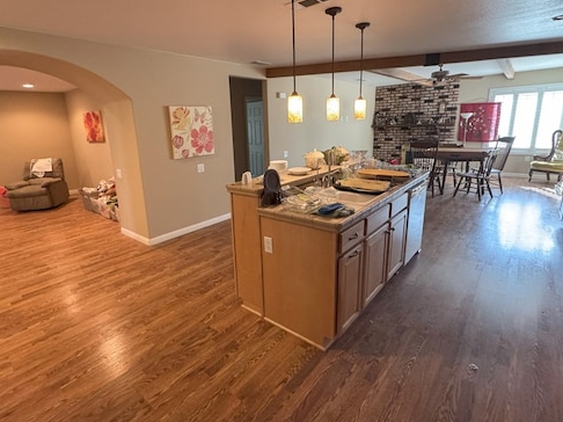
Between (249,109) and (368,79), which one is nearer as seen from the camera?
(249,109)

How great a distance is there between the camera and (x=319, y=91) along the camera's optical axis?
6.29 metres

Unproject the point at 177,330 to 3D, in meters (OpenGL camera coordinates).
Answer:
(-0.81, -0.92, -2.34)

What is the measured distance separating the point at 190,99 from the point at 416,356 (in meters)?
3.70

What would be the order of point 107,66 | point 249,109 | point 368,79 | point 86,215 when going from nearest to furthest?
point 107,66
point 86,215
point 249,109
point 368,79

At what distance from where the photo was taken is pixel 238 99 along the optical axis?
6107 millimetres

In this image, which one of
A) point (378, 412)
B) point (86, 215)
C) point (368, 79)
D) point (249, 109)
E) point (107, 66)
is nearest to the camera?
point (378, 412)

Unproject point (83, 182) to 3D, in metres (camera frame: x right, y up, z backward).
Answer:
(-4.66, 0.68, -6.69)

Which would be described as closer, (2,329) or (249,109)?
(2,329)

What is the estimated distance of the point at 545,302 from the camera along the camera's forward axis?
9.12 ft

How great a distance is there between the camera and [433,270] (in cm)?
330

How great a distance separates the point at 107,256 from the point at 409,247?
346 cm

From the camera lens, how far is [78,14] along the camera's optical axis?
2128 mm

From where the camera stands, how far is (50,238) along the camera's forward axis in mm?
4130

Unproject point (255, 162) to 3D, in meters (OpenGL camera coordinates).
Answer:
(-0.60, 1.07, -6.53)

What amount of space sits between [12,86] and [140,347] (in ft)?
19.6

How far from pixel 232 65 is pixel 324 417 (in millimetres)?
4366

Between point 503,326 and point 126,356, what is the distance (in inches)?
108

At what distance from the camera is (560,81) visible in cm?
706

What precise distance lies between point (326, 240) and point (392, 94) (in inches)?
322

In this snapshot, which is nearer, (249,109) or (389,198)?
(389,198)

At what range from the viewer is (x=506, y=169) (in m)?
8.18

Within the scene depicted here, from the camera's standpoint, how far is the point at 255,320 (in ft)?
8.21
